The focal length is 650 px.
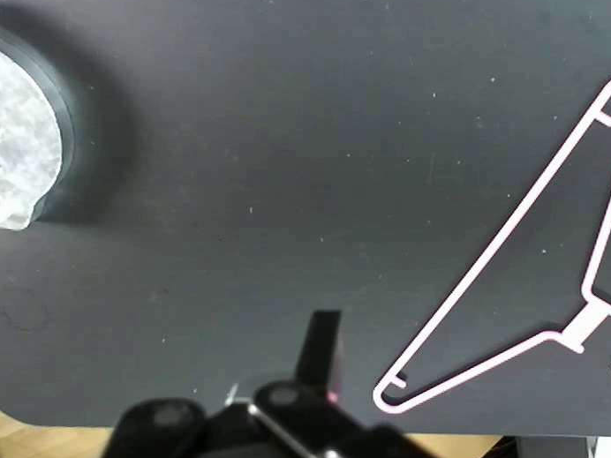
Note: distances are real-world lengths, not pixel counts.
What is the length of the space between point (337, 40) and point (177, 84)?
137 millimetres

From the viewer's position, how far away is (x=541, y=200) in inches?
19.96

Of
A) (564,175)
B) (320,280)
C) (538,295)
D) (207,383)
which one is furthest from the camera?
(207,383)

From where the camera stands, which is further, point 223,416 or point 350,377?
point 350,377

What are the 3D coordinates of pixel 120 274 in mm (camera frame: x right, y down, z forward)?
(-173, 45, 644)

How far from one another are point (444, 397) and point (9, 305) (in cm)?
44.5

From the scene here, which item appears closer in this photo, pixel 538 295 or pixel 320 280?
pixel 538 295

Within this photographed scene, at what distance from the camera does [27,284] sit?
26.64 inches

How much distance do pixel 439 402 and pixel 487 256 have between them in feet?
0.57

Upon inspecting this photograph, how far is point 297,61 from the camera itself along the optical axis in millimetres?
509

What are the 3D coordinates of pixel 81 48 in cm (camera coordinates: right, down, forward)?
(-17.3, -14.1, 55.0)

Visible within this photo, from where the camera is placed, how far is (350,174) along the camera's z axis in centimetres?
53.9

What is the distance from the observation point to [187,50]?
529 millimetres

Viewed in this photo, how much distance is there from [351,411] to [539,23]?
0.41 metres

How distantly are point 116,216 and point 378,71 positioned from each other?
27.5 cm

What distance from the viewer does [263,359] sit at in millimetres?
652

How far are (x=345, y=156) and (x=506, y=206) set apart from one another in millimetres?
138

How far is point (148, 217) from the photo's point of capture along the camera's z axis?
23.85 inches

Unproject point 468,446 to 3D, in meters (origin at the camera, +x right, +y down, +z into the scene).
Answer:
(0.287, 0.387, 1.103)

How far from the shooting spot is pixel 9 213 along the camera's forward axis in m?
0.61

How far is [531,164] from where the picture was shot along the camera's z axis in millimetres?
496

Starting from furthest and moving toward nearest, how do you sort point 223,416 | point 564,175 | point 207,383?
point 207,383
point 564,175
point 223,416
